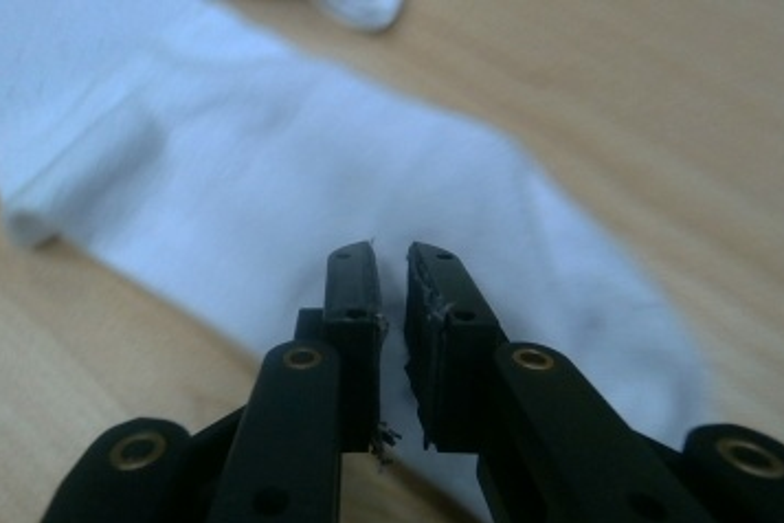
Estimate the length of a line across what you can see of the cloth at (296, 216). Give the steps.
True span ≈ 8.7 cm
Endpoints: (228, 333), (374, 85)
Span in the image = √((374 − 228)² + (333 − 85)²) = 288 px
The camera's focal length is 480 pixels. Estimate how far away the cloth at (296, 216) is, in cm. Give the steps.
Distance from the camera = focal length × true span ÷ span in the image = 480 × 8.7 ÷ 288 = 14.5 cm
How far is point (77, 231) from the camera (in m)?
0.131
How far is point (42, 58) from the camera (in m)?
0.149
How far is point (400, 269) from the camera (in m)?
0.118
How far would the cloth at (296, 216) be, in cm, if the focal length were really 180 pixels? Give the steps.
Distance from the camera = focal length × true span ÷ span in the image = 180 × 8.7 ÷ 288 = 5.4 cm
